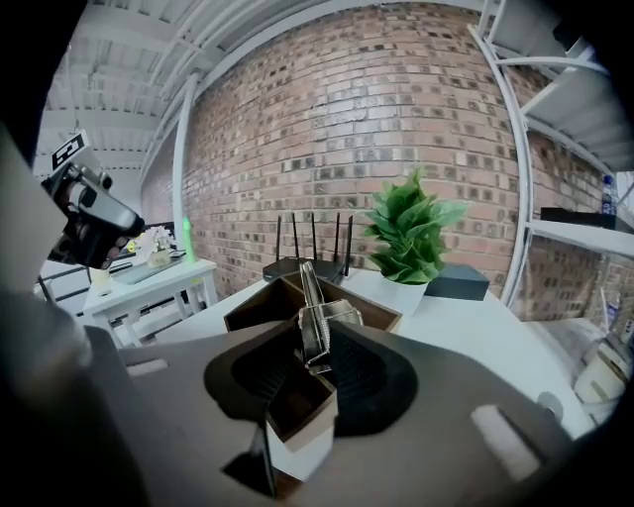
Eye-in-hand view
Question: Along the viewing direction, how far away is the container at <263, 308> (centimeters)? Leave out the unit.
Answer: 24.5

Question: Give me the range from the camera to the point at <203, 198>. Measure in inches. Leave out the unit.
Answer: 40.8

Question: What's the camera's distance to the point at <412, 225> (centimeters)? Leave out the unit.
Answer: 22.9

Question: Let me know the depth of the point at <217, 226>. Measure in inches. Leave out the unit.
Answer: 39.4

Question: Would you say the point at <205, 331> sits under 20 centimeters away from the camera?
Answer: No

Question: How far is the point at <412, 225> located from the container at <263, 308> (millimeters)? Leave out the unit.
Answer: 297

